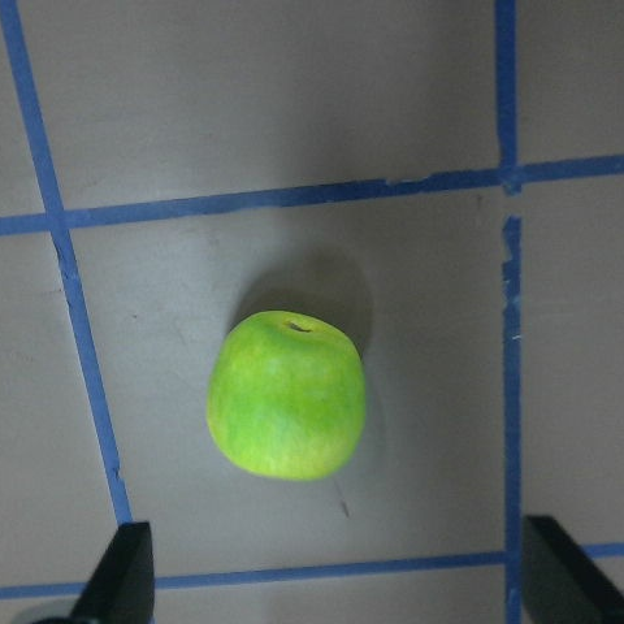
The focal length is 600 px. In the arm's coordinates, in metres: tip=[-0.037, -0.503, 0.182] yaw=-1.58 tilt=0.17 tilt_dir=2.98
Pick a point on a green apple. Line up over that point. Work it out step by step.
Green apple: at (286, 395)
Spot straight below the gripper: (320, 366)
Error right in the picture ~ -0.016 m
Error up in the picture ~ -0.010 m
Picture right, in the arm's axes = (cos(yaw), sin(yaw)) = (cos(-1.58), sin(-1.58)) = (-0.009, -1.000)
Picture up, in the arm's axes = (-sin(yaw), cos(yaw)) = (1.000, -0.009)
Move = error right * picture right + error up * picture up = -0.016 * (-0.009, -1.000) + (-0.010) * (1.000, -0.009) = (-0.010, 0.016) m
Target = tip + move = (-0.037, -0.503) + (-0.010, 0.016) = (-0.047, -0.487) m
Distance to move = sqrt((-0.010)**2 + 0.016**2) = 0.019 m
Lined up already (within 0.02 m)? 0.019 < 0.02, so yes
